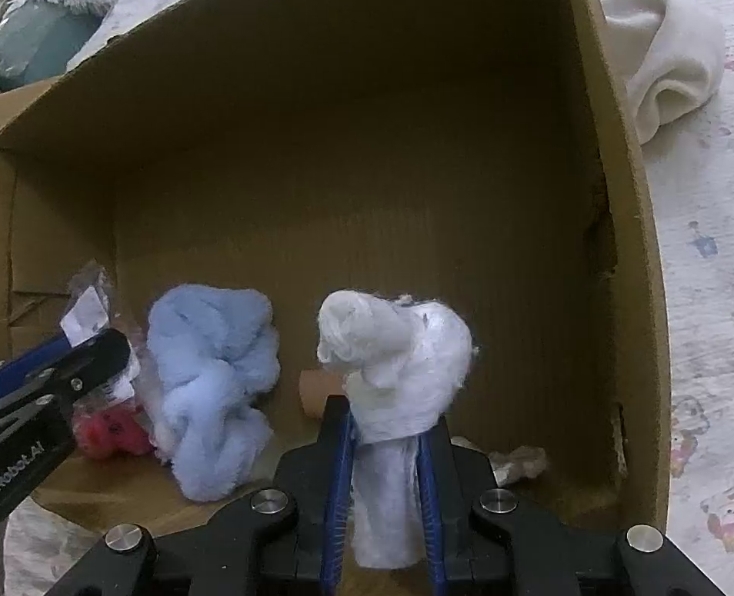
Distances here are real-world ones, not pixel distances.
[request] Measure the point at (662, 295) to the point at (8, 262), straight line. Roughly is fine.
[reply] roughly 11 inches
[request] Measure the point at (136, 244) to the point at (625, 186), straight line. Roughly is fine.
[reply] roughly 11 inches
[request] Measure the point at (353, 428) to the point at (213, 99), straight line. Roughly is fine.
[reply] roughly 7 inches
